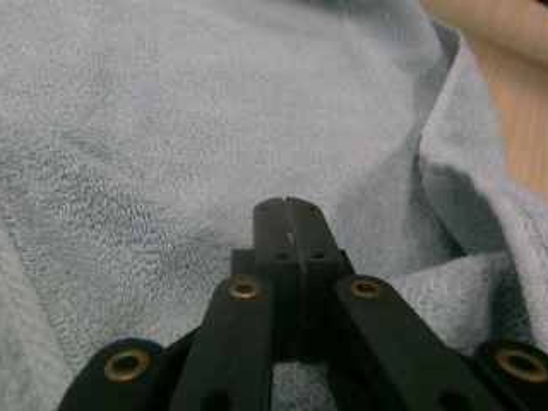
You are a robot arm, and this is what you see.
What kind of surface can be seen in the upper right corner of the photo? It is a light brown surface that looks like wood.
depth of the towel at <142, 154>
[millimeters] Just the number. 154
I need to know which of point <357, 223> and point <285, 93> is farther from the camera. point <285, 93>
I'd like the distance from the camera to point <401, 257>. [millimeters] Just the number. 164
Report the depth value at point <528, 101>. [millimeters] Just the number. 298
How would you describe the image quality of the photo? Slightly soft and grainy, with dim lighting
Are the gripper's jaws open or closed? The gripper's jaws are closed.
